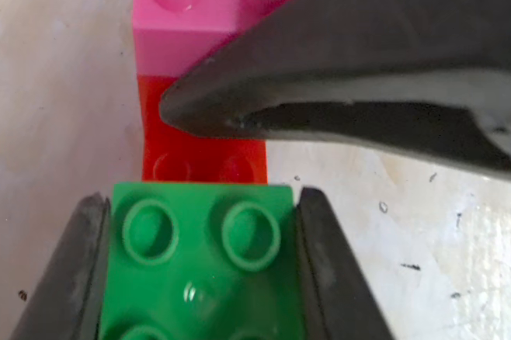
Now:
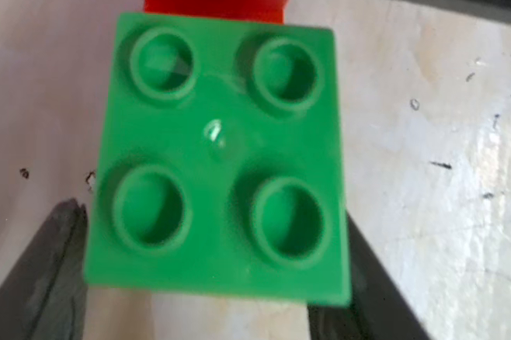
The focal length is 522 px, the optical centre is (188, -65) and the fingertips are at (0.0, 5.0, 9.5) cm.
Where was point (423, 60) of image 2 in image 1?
[389, 164]
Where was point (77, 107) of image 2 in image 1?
[71, 225]
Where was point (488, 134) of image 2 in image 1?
[452, 233]
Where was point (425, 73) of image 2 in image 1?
[391, 176]
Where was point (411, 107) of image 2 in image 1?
[380, 210]
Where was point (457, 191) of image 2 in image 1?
[427, 292]
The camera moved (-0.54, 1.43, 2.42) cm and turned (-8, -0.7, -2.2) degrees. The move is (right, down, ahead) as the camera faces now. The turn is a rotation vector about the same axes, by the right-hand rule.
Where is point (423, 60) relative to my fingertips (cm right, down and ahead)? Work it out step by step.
Match in image 1: (389, 164)
Lens distortion: small
Corrected for the turn = (389, 164) rotated by (8, 0.7, 2.2) degrees = (379, 90)
Shift in x = 379 - 423 = -44 px
Pixels from centre = 379 - 188 = 191 px
Depth = (focal length · move right - pixels from centre · move ahead) / shift = (522 · (-0.54) - 191 · 2.42) / (-44) = (-281.88 - 462.22) / (-44) = -744.1 / (-44) = 16.9 cm
Right of the camera ≈ 7.6 cm
Down from the camera ≈ 3.8 cm
Offset = (right, down, depth) - fingertips = (7.6, 3.8, 16.9) - (0.0, 5.0, 9.5) = (7.6, -1.2, 7.4) cm
Is that point where the fingertips would close? no
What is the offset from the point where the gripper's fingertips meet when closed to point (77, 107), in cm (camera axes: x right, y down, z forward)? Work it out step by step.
Match in image 1: (71, 225)
Lens distortion: small, but non-square pixels can throw off triangulation
Depth by eye ≈ 16.1 cm
Right of the camera ≈ -3.4 cm
Down from the camera ≈ 5.0 cm
Offset = (right, down, depth) - fingertips = (-3.4, 5.0, 16.1) - (0.0, 5.0, 9.5) = (-3.4, 0.0, 6.6) cm
Is that point where the fingertips would close? no
